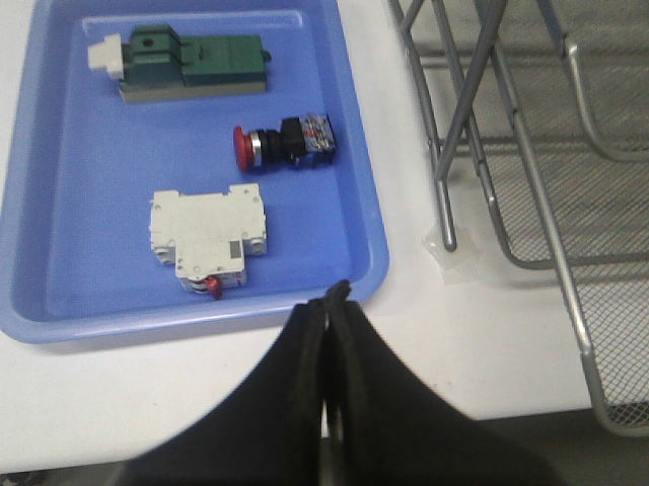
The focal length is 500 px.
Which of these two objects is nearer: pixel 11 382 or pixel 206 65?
pixel 11 382

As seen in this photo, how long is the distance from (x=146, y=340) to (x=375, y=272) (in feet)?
0.536

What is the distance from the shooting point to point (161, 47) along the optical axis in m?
0.389

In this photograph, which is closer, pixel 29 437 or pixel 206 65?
pixel 29 437

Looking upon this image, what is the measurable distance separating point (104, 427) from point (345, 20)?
400 mm

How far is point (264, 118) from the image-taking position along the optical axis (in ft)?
1.394

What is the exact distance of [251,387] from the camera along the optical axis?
80mm

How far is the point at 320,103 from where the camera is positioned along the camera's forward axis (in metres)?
0.436

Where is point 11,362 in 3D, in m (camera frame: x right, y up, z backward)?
(-0.206, -0.094, -0.329)

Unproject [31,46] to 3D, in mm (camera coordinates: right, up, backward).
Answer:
(-237, 141, -406)

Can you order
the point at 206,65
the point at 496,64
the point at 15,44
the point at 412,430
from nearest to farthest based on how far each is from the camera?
the point at 412,430, the point at 496,64, the point at 206,65, the point at 15,44

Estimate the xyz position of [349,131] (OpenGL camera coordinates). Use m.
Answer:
(0.019, 0.071, -0.392)

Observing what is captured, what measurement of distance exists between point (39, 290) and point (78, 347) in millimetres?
47

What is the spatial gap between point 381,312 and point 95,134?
0.877 feet

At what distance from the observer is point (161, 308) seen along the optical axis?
32.4 cm

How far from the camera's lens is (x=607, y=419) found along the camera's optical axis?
238mm

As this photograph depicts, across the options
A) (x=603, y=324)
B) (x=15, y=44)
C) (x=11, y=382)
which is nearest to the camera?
(x=11, y=382)

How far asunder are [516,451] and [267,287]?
30.7 cm

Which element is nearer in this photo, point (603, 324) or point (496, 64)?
point (496, 64)

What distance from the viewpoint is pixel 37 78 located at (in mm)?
393

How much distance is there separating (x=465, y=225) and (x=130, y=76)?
290 millimetres

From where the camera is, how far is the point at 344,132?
39.7 cm

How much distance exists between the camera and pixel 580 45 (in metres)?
0.234
